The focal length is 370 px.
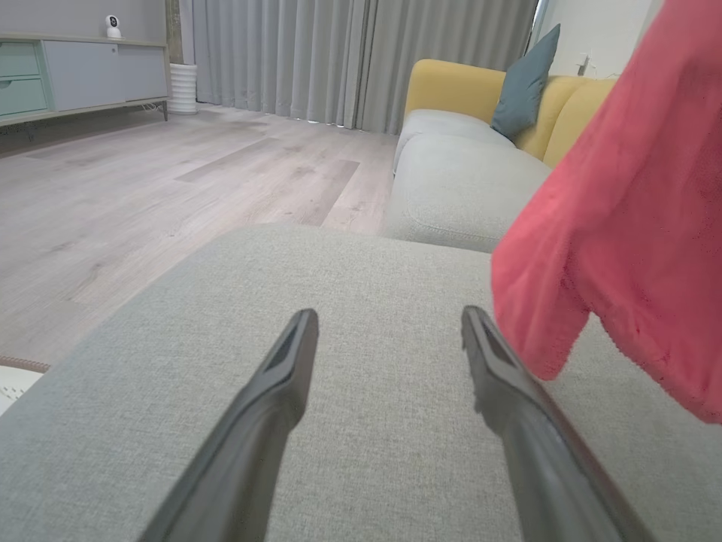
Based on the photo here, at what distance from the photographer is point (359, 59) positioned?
338.4 centimetres

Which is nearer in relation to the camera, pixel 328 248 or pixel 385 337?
pixel 385 337

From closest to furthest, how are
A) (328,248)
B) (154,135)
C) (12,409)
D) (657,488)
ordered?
(657,488) → (12,409) → (328,248) → (154,135)

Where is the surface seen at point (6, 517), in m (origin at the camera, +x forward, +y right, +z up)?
(0.182, -0.182, -0.126)

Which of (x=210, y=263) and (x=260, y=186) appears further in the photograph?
(x=260, y=186)

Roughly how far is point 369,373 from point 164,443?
0.135 m

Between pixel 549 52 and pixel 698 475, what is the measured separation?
1.954m

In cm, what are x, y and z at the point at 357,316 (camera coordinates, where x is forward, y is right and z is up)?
(32.9, -0.3, -4.1)

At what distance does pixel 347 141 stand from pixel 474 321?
3.110 meters

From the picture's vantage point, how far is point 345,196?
1791 mm

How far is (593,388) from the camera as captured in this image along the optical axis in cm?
26.9

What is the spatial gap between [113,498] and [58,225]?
1.338 meters

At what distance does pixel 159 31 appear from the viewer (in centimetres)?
299.4

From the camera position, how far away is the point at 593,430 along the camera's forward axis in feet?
0.778

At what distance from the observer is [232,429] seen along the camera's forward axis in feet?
0.224

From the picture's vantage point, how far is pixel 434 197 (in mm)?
761

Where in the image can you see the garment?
[689, 210]

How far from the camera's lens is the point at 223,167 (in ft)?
6.449
